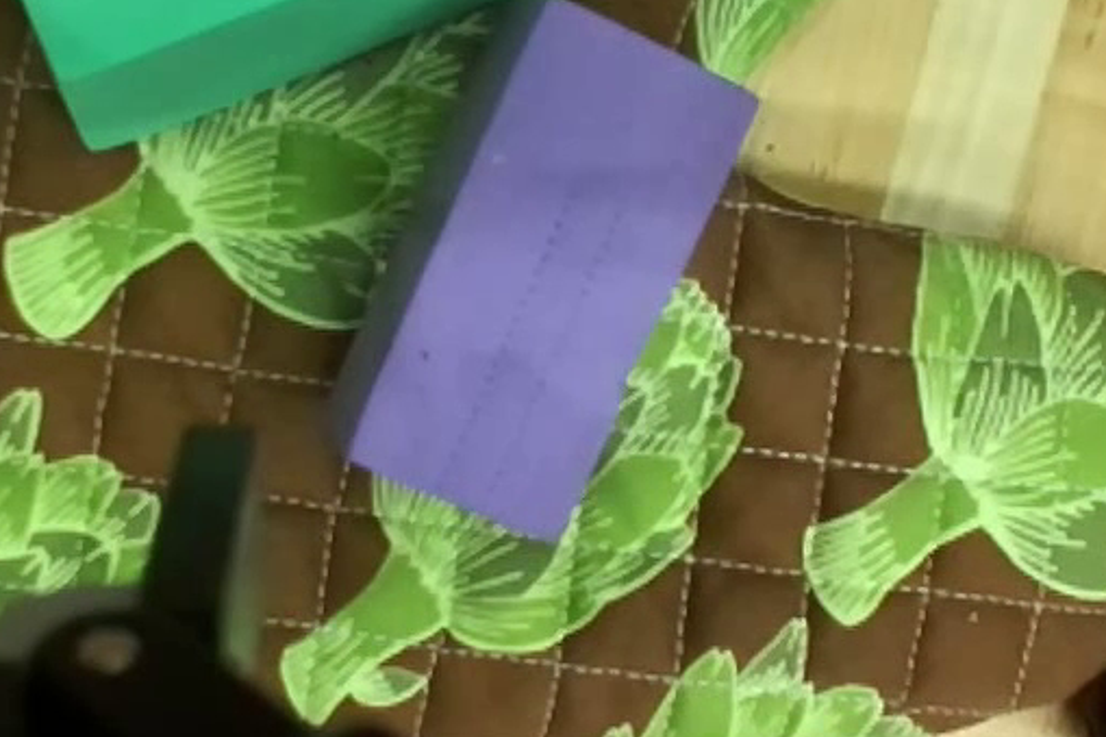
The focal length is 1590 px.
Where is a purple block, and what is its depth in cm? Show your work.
Location: (585, 166)
Endpoints: (431, 494), (641, 38)
Apparent size = sqrt((641 - 431)^2 + (494 - 38)^2) = 502 px
Actual size: about 7.6 cm
Depth = focal length * actual size / apparent size = 1590 * 7.6 / 502 = 24.1 cm
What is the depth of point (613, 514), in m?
0.284
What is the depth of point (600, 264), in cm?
24.3
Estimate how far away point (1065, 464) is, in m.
0.287
